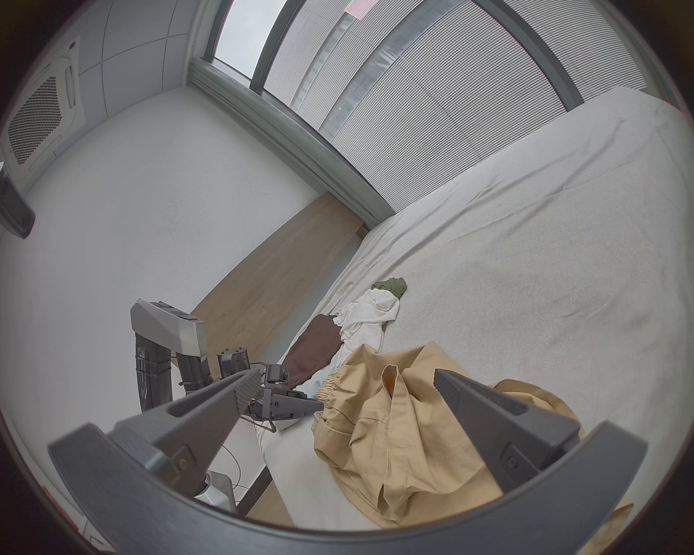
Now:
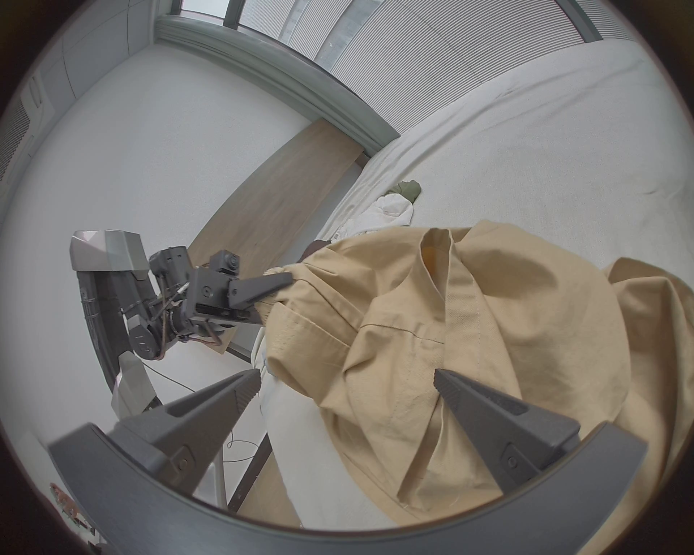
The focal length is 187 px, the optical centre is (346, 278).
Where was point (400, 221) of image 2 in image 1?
[388, 316]
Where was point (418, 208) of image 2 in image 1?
[403, 305]
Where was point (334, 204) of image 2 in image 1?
[334, 273]
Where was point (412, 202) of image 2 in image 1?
[399, 298]
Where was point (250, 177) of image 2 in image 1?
[263, 244]
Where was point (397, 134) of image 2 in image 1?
[394, 212]
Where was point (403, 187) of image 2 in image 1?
[393, 284]
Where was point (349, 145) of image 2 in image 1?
[351, 218]
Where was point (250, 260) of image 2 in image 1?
[257, 320]
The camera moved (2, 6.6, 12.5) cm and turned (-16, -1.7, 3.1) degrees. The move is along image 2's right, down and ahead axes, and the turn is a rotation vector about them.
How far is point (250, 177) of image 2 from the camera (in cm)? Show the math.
Same point in image 1: (263, 244)
Lens distortion: too large to triangulate
Depth ≈ 82.7 cm
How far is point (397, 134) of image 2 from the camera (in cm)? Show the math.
Same point in image 1: (394, 212)
Lens distortion: too large to triangulate
Depth ≈ 97.2 cm
